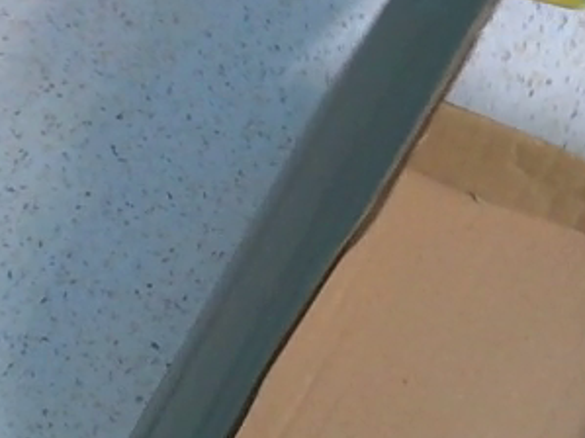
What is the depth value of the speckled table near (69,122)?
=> 39.7 centimetres.
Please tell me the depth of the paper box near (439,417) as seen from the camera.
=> 33.2 centimetres.
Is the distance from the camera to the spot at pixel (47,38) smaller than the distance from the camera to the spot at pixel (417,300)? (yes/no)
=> No.
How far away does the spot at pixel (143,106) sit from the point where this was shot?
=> 38.9 centimetres.
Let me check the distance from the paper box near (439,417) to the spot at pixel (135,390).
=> 14.2 centimetres.
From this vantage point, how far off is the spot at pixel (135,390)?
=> 36.4 centimetres.
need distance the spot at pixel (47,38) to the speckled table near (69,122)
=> 5.2 centimetres.
